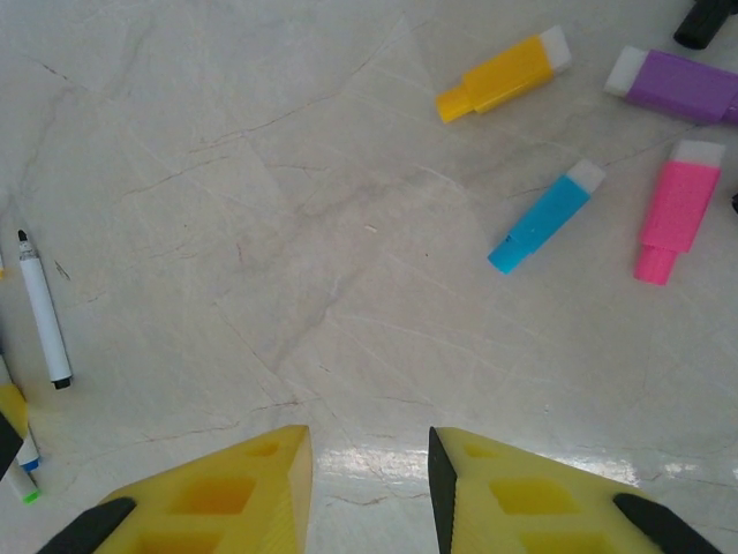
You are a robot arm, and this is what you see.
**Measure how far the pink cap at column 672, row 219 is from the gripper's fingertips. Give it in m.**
0.106 metres

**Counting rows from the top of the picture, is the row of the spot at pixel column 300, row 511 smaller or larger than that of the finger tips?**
larger

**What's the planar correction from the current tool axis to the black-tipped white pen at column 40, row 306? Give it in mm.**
178 millimetres to the left and 49 millimetres down

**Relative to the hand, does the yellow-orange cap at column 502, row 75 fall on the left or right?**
right

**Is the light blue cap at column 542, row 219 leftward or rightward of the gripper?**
right

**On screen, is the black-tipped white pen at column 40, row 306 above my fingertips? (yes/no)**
yes

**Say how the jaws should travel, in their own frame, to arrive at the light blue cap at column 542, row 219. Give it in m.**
0.053 metres to the right, 0.027 metres up and 0.065 metres forward

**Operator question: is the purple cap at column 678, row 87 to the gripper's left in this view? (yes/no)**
no

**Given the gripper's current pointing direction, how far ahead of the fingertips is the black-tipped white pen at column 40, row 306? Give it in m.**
0.144 metres

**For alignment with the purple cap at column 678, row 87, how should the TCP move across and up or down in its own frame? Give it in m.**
0.084 metres to the right and 0.065 metres up

